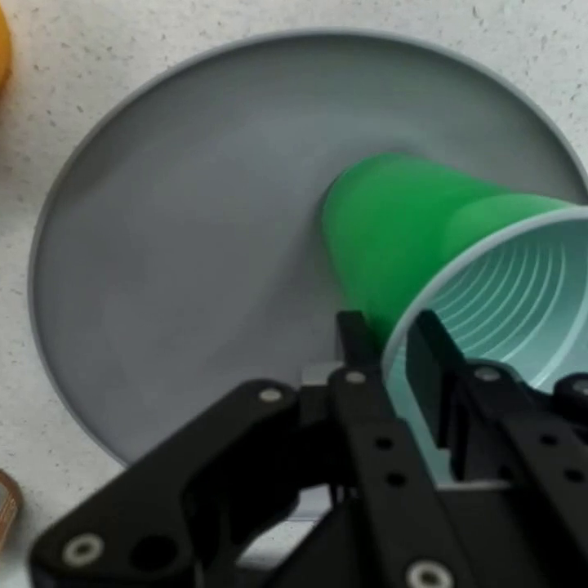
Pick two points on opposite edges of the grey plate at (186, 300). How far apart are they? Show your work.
Physical size ≈ 23.0 cm
Edges: (38, 347), (487, 70)
Size in pixels = √((487 - 38)² + (347 - 70)²) = 528 px
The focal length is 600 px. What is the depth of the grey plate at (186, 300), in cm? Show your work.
Depth = focal length × physical size / size in pixels = 600 × 23.0 / 528 = 26.1 cm
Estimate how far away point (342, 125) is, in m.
0.245
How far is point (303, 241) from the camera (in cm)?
27.2
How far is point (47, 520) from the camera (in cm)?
36.6
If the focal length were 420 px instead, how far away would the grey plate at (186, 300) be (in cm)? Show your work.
Depth = focal length × physical size / size in pixels = 420 × 23.0 / 528 = 18.3 cm
